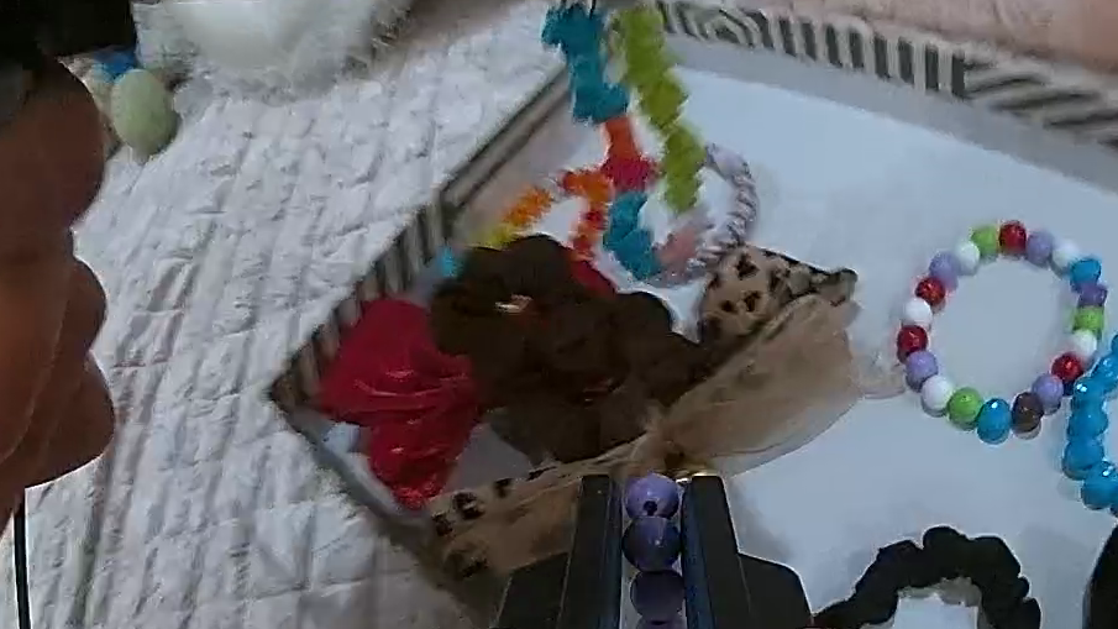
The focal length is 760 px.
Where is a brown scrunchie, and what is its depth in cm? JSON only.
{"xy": [576, 358], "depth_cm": 20.6}
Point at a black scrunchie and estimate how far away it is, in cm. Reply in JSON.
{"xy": [946, 554], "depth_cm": 16.9}
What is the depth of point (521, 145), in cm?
29.5
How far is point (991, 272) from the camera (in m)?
0.221
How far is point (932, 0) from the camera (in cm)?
29.8
